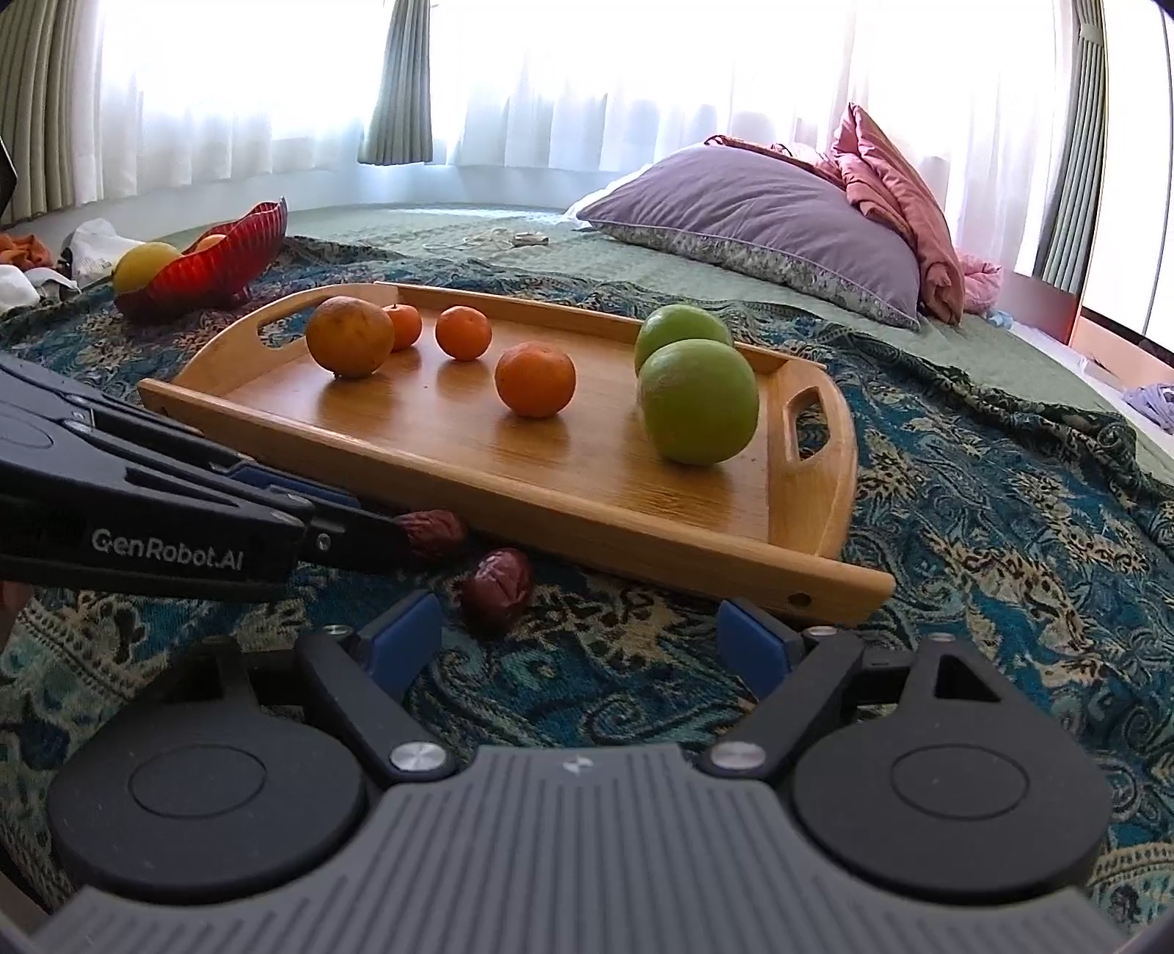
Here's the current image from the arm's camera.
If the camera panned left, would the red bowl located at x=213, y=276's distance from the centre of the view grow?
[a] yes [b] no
b
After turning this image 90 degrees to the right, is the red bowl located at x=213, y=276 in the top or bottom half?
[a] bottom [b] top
b
